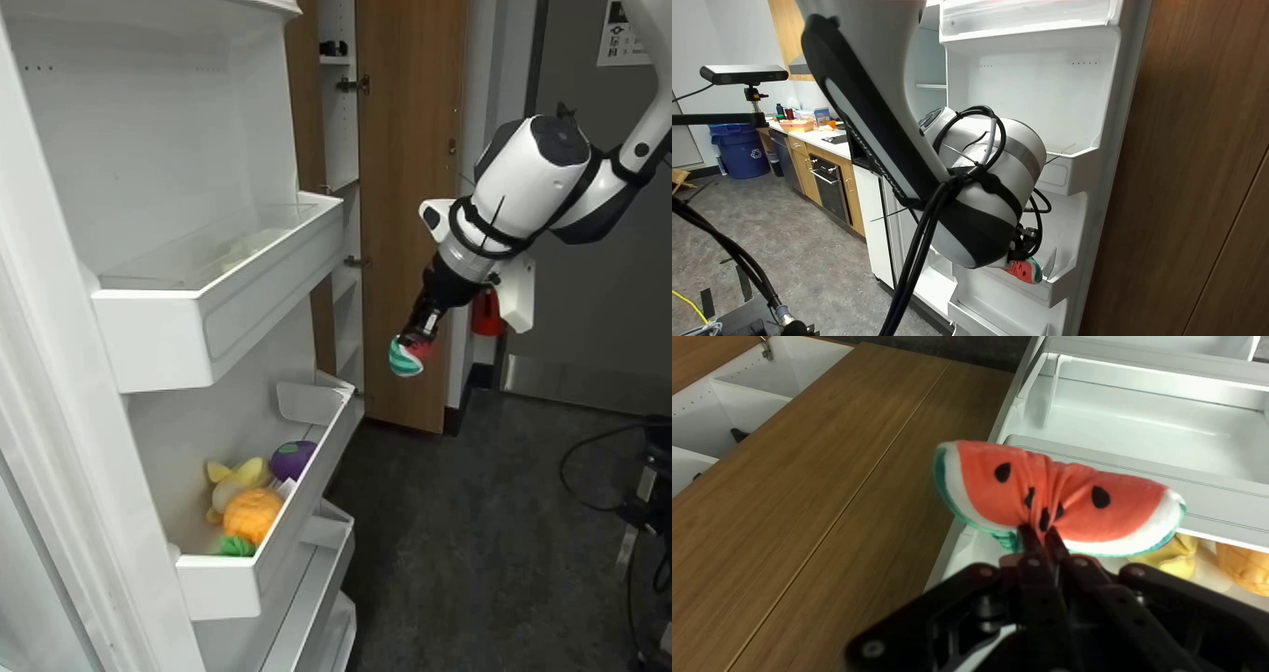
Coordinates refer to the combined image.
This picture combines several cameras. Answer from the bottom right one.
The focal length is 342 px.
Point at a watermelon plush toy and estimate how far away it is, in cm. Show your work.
Pixel: (993, 485)
Edge pixels: (934, 481), (1171, 538)
Apparent size = √((1171 − 934)² + (538 − 481)²) = 244 px
Physical size ≈ 11.5 cm
Distance = focal length × physical size ÷ apparent size = 342 × 11.5 ÷ 244 = 16.1 cm
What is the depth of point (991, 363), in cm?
124.1
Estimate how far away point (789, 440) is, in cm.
85.8
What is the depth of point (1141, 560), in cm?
40.6
